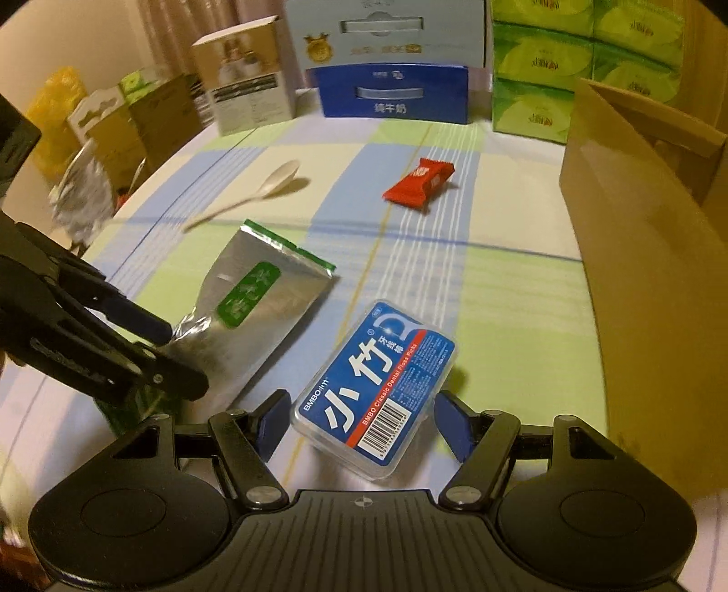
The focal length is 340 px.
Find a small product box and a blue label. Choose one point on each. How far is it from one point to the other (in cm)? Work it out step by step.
Small product box: pixel (246, 74), depth ≈ 41.1 cm
Blue label: pixel (367, 399), depth ≈ 13.3 cm
Gap in the image plane ≈ 44.7 cm
Depth gap = 41.1 - 13.3 = 27.8 cm
Straight-line distance = √(gap in the image plane² + depth gap²) = √(44.7² + 27.8²) = 52.6 cm
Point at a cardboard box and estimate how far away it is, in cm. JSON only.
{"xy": [342, 31], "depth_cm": 34.6}
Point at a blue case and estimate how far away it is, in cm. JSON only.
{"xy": [403, 91], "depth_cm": 40.1}
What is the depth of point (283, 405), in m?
0.12
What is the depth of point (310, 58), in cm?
39.3
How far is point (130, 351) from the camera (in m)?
0.12
